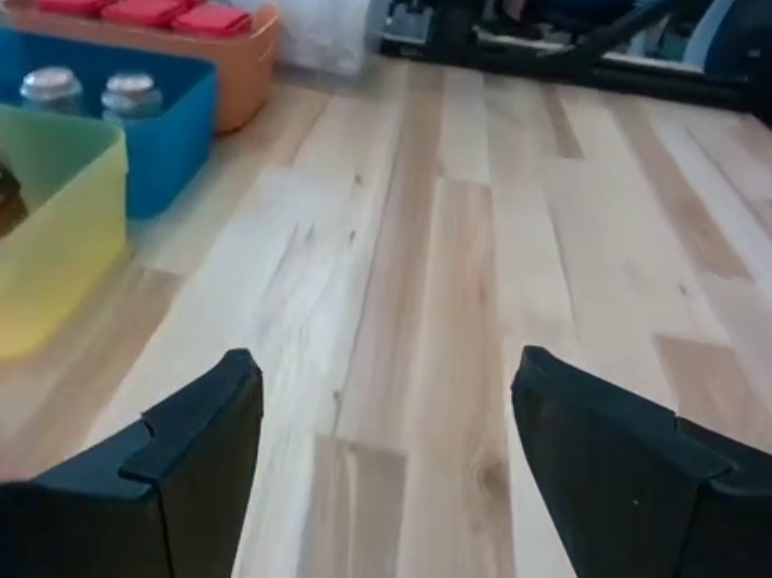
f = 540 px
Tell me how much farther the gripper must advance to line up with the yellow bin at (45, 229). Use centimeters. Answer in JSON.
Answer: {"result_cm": 14}
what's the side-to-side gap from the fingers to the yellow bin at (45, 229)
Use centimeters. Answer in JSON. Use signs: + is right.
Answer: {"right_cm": -14}
